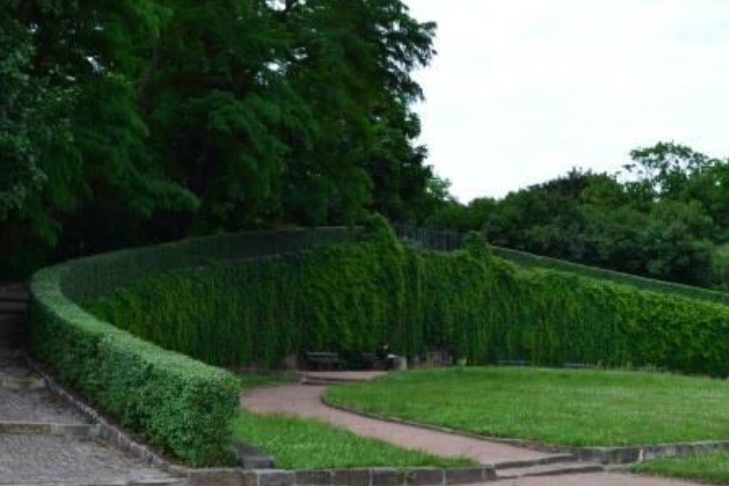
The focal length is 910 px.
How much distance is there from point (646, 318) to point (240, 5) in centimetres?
2268

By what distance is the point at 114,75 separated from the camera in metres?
19.6

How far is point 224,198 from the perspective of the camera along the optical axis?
25756mm

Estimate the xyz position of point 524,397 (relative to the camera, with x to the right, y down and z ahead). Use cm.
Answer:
(333, 322, 1893)

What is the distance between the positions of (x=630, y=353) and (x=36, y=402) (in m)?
27.6

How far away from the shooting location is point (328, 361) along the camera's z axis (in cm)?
2820

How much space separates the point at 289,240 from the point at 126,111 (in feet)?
32.7

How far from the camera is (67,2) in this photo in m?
16.8

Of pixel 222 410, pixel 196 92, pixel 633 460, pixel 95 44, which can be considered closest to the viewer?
pixel 222 410

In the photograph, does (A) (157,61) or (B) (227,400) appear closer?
(B) (227,400)

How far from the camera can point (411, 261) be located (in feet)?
103

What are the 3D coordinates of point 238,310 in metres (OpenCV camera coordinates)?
(-3.58, 1.93, 25.78)

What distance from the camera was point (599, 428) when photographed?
13854 millimetres

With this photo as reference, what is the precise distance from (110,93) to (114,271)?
4.62 m

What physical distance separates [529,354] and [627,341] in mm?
4746

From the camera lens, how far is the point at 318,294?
2846cm

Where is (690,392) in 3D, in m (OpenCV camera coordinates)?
(8.52, 3.90, 23.75)

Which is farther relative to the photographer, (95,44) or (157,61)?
(157,61)

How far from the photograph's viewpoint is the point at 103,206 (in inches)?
978

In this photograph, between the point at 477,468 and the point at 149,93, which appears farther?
the point at 149,93

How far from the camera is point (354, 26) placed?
24.6m

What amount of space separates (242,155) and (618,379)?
1385cm

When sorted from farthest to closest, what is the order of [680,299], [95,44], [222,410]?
[680,299]
[95,44]
[222,410]
